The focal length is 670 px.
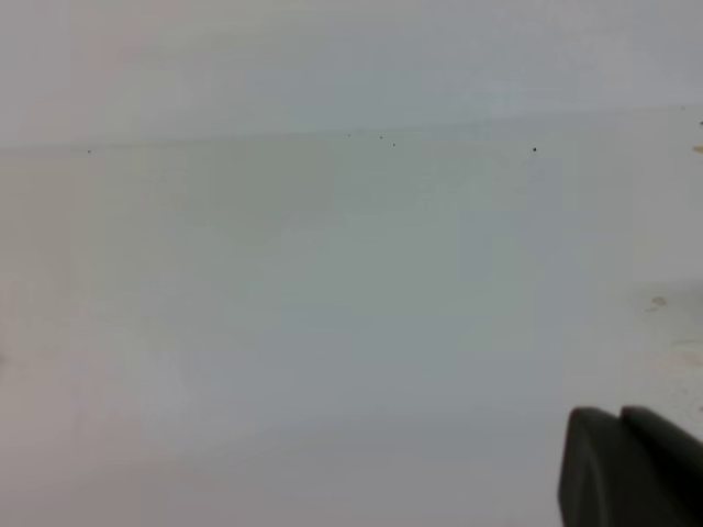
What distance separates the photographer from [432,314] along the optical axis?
424 millimetres

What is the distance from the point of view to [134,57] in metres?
0.53

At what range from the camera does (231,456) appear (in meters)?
0.35

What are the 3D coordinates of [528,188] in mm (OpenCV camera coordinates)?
(146, -73, 518)

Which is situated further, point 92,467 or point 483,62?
point 483,62

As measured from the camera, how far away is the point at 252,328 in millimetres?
417

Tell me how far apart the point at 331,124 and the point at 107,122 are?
0.18m

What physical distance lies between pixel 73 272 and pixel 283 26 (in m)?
0.25

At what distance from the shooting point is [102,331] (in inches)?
16.42

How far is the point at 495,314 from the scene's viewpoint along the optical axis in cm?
42.4

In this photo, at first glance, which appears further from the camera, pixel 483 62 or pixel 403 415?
pixel 483 62

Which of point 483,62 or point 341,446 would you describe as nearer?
point 341,446

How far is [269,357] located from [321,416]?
0.176 feet

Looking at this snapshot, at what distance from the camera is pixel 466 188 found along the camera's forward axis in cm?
51.9

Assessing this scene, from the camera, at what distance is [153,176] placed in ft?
1.74

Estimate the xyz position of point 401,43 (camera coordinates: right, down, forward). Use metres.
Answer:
(0.050, -0.194, 0.543)

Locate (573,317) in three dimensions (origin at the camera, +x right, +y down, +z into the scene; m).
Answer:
(0.147, 0.022, 0.422)

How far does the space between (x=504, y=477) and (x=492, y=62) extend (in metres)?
0.36

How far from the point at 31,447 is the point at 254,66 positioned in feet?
1.09

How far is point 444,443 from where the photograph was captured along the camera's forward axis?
35.5 centimetres

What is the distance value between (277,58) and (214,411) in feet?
0.99
